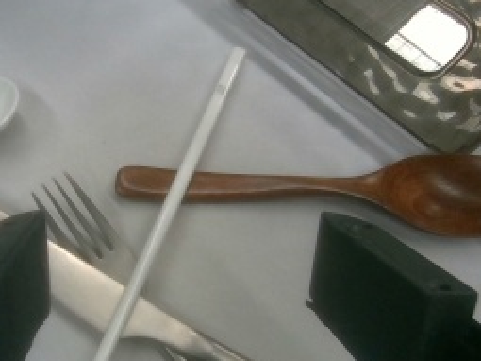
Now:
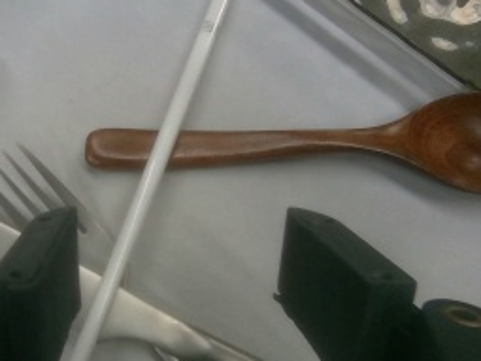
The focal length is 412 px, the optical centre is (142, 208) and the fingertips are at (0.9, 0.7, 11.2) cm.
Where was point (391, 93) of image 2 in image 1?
[368, 150]
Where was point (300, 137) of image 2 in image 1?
[293, 181]
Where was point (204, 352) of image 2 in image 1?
[207, 353]
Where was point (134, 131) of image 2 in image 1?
[157, 169]
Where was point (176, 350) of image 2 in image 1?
[184, 351]
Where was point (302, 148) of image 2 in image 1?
[295, 191]
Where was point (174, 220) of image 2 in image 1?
[187, 244]
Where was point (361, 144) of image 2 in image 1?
[343, 190]
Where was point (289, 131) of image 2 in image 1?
[284, 176]
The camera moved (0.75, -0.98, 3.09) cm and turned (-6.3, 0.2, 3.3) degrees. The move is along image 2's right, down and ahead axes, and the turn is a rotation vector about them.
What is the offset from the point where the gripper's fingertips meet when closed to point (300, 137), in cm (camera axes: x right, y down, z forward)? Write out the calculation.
Same point in image 1: (293, 181)
Lens distortion: small, but there's too little parallax to triangulate reliably
Depth by eye ≈ 15.0 cm
Right of the camera = (x - centre x) · depth / focal length = (300 - 142) · 15.0 / 412 = 5.8 cm
Down from the camera = (y - centre y) · depth / focal length = (137 - 208) · 15.0 / 412 = -2.6 cm
Offset = (right, down, depth) - fingertips = (5.8, -2.6, 15.0) - (0.9, 0.7, 11.2) = (4.9, -3.3, 3.8) cm
Between the fingers? no
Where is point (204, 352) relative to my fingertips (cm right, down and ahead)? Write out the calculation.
Same point in image 1: (207, 353)
Lens distortion: small
Without the rotation = (207, 353) rotated by (6.3, -0.2, -3.3) degrees = (210, 300)
Parallax in y = 300 - 352 = -52 px
Pixels from centre = 300 - 208 = 92 px
Depth = (focal length · move down - pixels from centre · move ahead) / parallax = (412 · (-0.98) - 92 · 3.09) / (-52) = (-403.76 - 284.28) / (-52) = -688.04 / (-52) = 13.2 cm
Right of the camera = (x - centre x) · depth / focal length = (204 - 142) · 13.2 / 412 = 2.0 cm
Down from the camera = (y - centre y) · depth / focal length = (352 - 208) · 13.2 / 412 = 4.6 cm
Offset = (right, down, depth) - fingertips = (2.0, 4.6, 13.2) - (0.9, 0.7, 11.2) = (1.1, 3.9, 2.0) cm
Between the fingers? no
